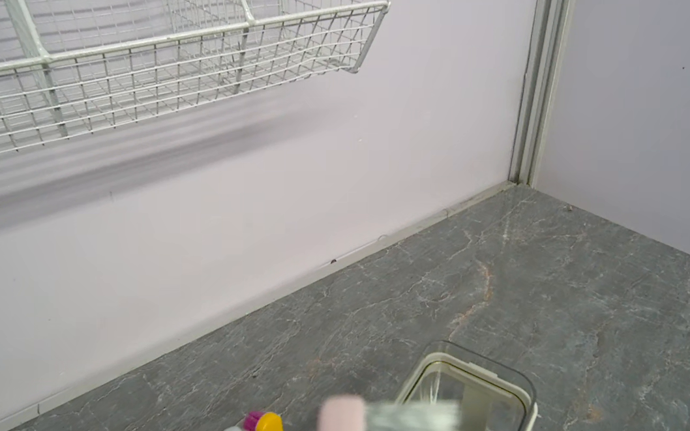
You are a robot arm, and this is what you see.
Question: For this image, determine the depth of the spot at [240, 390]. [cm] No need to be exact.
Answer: 42 centimetres

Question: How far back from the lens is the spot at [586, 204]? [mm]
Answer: 706 millimetres

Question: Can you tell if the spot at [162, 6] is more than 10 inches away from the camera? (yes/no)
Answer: yes

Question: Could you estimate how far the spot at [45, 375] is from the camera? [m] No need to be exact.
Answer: 0.43 metres

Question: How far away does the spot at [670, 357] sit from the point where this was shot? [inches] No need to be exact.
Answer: 17 inches

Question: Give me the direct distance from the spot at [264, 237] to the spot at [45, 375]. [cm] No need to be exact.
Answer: 26 centimetres

